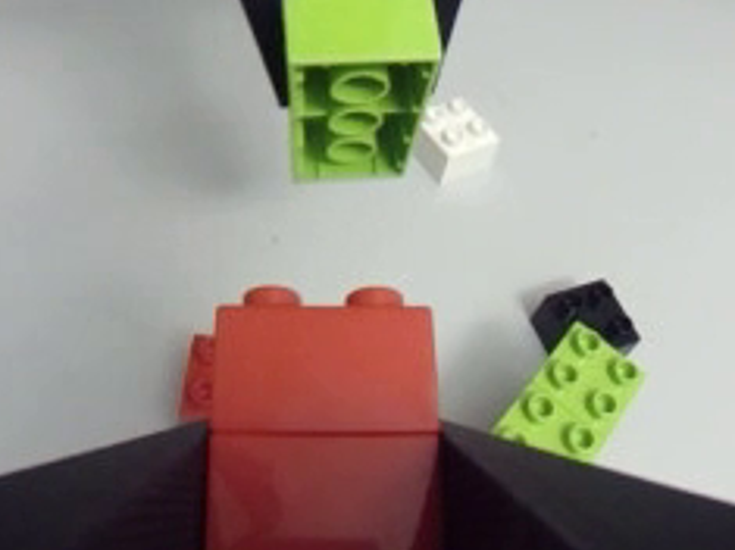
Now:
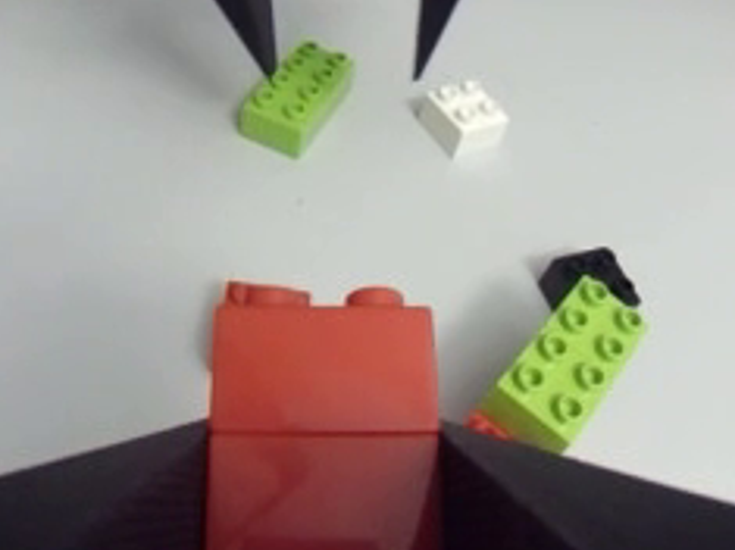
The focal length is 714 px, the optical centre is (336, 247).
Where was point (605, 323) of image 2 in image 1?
[599, 375]
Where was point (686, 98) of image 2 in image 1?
[691, 105]
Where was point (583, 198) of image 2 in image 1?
[579, 222]
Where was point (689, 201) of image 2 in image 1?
[694, 220]
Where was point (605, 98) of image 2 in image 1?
[604, 109]
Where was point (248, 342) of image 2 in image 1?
moved
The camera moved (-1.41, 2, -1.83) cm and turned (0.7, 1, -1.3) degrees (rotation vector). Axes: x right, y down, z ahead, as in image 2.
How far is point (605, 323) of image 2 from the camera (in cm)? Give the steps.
Same point in image 1: (599, 375)
Lens distortion: too large to triangulate
Estimated depth ≈ 23.7 cm
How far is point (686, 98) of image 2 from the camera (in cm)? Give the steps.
Same point in image 1: (691, 105)
Lens distortion: too large to triangulate
Estimated depth ≈ 42.6 cm
